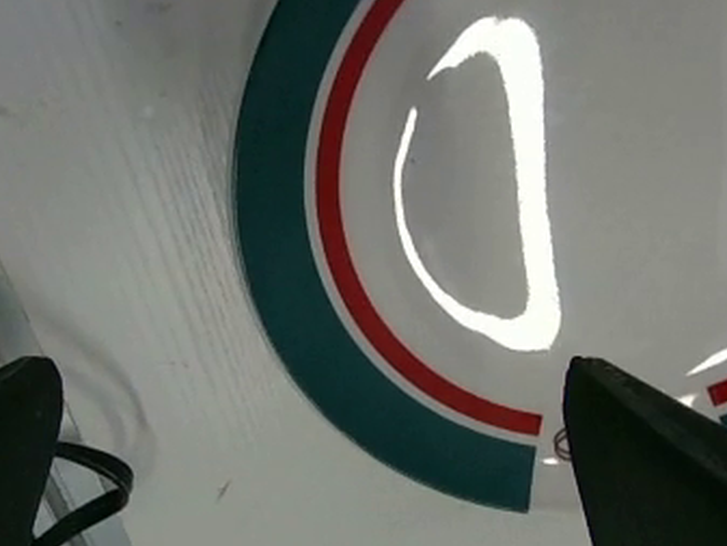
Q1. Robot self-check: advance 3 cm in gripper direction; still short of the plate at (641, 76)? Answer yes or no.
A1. yes

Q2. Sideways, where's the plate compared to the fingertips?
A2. 8 cm to the right

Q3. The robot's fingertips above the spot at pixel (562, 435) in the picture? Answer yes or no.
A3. yes

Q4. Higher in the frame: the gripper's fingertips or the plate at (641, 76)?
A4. the plate at (641, 76)

